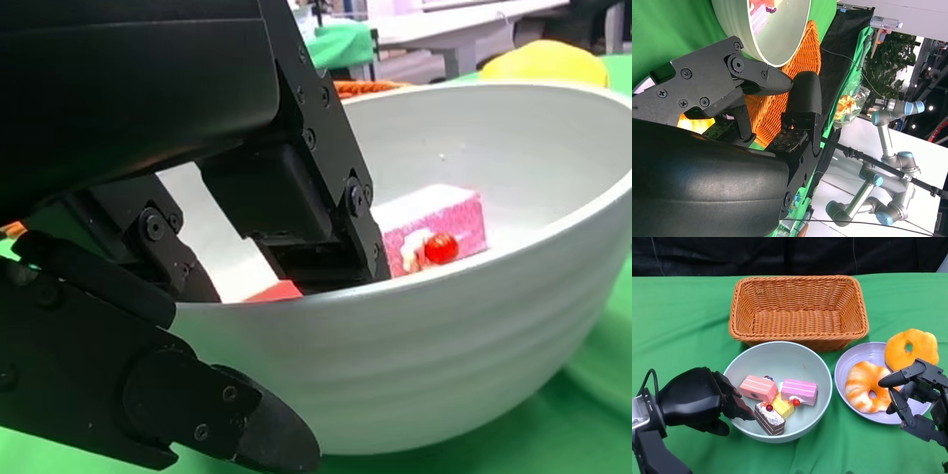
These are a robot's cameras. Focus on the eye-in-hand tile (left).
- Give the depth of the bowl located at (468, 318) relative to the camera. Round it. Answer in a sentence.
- Looking through the camera, the bowl located at (468, 318) is about 0.14 m away.
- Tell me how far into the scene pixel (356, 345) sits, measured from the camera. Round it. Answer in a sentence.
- In camera coordinates, pixel (356, 345) has a depth of 0.15 m.
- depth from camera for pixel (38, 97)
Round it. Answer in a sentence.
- In camera coordinates, pixel (38, 97) has a depth of 0.07 m.
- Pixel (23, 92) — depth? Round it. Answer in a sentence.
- The distance between the lens and pixel (23, 92) is 0.07 m.
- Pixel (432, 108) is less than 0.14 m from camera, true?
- No
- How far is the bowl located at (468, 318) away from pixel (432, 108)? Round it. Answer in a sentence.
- distance from the bowl located at (468, 318) to pixel (432, 108) is roughly 0.19 m
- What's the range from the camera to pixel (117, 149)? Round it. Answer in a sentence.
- In this image, the depth of pixel (117, 149) is roughly 0.08 m.
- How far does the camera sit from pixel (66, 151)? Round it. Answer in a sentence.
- Along the camera's viewing axis, pixel (66, 151) is 0.07 m out.
